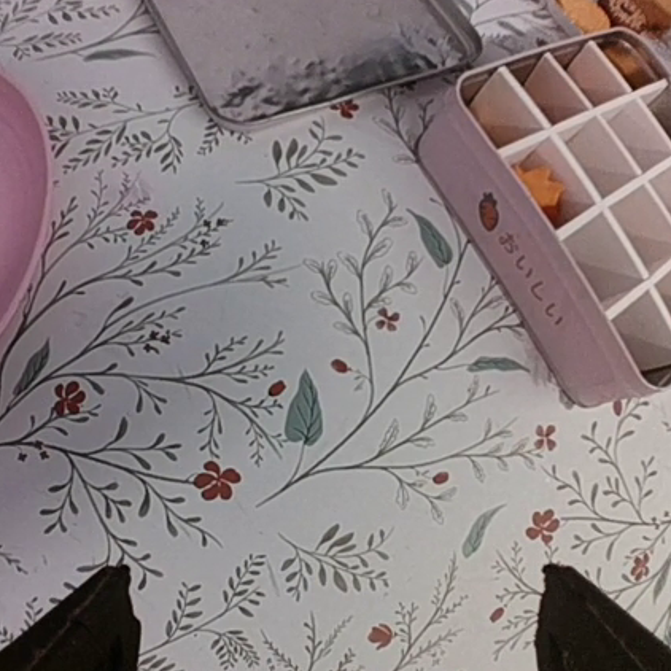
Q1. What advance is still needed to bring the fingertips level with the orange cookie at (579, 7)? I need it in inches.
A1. 14 in.

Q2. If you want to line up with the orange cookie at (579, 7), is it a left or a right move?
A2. Right.

